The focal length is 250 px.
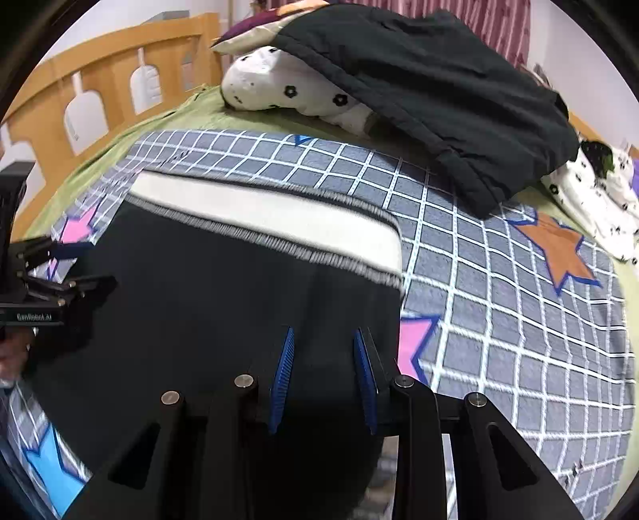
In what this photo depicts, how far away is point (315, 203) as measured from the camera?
0.527 feet

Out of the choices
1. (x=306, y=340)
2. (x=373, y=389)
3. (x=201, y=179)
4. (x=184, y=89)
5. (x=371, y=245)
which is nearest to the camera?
(x=373, y=389)

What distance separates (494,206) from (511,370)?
200 mm

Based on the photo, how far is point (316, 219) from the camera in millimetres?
155

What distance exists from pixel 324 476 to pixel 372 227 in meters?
0.140

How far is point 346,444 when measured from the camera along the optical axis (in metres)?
0.089

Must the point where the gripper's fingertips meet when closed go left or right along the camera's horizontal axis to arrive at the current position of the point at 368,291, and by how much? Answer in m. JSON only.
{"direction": "right", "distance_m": 0.023}

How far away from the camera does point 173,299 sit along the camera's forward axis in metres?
0.139

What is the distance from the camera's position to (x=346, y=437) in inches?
3.56

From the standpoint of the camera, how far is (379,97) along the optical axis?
0.846ft

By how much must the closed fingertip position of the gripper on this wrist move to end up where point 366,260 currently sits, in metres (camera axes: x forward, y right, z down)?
(0.013, 0.024, -0.044)

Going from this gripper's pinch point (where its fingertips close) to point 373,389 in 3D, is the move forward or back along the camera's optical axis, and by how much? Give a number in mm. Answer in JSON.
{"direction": "back", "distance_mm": 52}

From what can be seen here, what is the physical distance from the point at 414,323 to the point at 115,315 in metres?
0.231

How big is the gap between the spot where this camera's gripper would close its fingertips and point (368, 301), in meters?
0.031

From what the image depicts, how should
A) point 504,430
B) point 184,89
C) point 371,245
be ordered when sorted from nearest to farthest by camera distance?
point 504,430, point 371,245, point 184,89

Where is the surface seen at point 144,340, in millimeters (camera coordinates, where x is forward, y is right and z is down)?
(122, -114, 43)

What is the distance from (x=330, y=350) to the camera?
4.57 inches

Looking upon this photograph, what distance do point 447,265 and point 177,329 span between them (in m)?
0.230

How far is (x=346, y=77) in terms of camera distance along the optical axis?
264 millimetres

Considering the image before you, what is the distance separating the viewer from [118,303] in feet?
0.451

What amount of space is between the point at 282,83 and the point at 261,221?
36.9 centimetres

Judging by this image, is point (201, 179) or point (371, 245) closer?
point (371, 245)

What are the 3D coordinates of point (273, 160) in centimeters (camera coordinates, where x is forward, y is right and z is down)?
(31.4, -7.0, -15.7)

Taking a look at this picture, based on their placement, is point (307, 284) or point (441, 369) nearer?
point (307, 284)

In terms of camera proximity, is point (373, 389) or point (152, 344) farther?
point (152, 344)

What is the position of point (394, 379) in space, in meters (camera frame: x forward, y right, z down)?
(0.079, 0.025, 0.038)

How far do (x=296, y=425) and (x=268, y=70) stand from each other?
1.719ft
